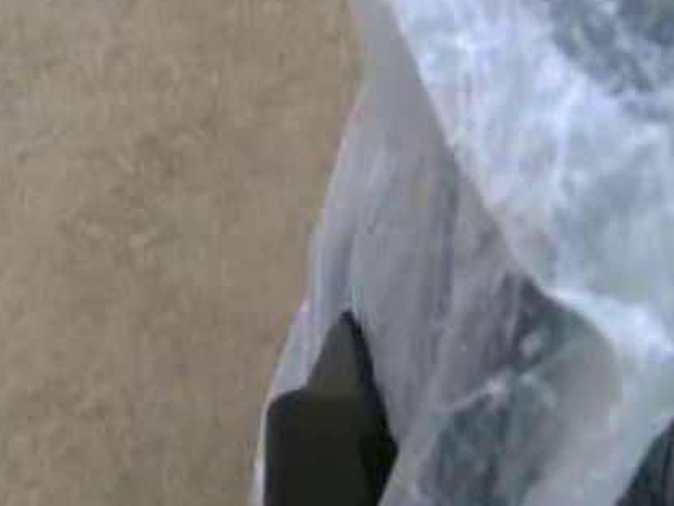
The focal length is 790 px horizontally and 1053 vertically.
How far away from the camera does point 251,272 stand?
0.429 meters

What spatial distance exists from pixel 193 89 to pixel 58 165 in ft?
0.265

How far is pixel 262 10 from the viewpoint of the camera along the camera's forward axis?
46.7cm

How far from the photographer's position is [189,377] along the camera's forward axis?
0.413 m

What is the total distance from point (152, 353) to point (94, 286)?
0.042 m

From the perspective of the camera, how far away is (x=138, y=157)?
440 millimetres

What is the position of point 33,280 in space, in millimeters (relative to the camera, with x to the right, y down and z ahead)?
(-164, 11, 419)

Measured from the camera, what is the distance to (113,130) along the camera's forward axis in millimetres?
442

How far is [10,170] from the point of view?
17.01 inches

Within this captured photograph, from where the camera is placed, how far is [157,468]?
0.401 metres

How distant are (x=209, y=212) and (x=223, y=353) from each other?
6.0 cm

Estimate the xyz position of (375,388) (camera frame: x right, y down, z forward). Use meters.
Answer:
(0.007, 0.018, 0.136)

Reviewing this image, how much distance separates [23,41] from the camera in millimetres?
451

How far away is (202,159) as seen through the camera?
442mm

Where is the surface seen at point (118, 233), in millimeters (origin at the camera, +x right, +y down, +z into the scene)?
(-119, -8, 429)

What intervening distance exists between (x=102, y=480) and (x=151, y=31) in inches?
7.59
